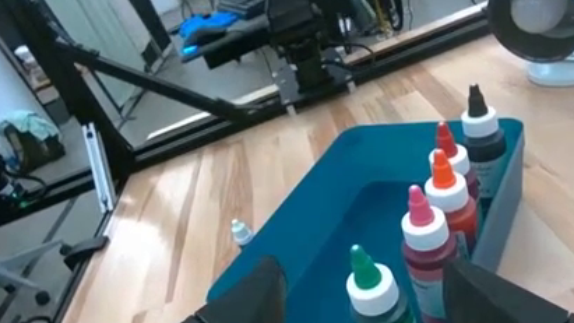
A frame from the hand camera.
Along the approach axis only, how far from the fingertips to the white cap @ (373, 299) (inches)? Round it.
5
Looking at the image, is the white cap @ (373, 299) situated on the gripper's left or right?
right
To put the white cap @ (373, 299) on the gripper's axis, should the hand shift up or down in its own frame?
down
